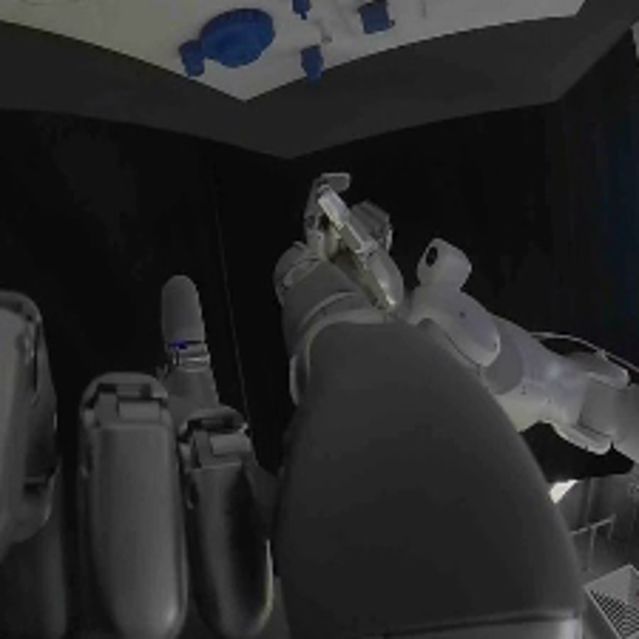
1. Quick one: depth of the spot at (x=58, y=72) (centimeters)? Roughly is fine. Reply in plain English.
The spot at (x=58, y=72) sits 25 cm from the camera.
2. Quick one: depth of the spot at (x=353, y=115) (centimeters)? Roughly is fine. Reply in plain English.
The spot at (x=353, y=115) sits 63 cm from the camera.
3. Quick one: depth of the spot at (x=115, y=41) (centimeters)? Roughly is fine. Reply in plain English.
The spot at (x=115, y=41) sits 24 cm from the camera.
